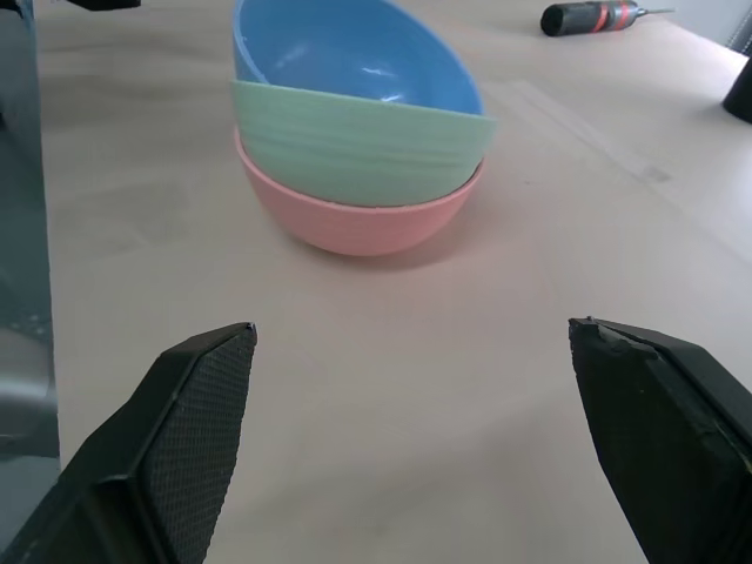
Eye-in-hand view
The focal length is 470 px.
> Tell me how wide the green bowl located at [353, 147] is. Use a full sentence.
Edge to edge, the green bowl located at [353, 147] spans 1.8 inches.
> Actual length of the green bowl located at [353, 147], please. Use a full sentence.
From one end to the other, the green bowl located at [353, 147] is roughly 4.2 inches.
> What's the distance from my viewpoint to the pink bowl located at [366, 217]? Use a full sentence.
The distance between the lens and the pink bowl located at [366, 217] is 8.1 inches.
